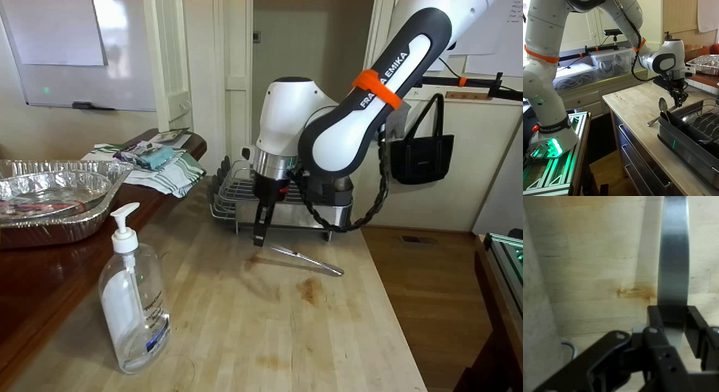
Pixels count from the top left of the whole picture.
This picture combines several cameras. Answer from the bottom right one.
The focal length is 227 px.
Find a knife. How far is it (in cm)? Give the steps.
Position in the image: (673, 252)
Endpoints: (658, 265), (689, 266)
Size in the image = √((689 − 658)² + (266 − 265)²) = 31 px
Actual size ≈ 2.0 cm
Depth = focal length × actual size ÷ size in the image = 227 × 2.0 ÷ 31 = 14.6 cm
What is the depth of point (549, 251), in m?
0.215
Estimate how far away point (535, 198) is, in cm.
19.4
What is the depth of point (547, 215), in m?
0.200
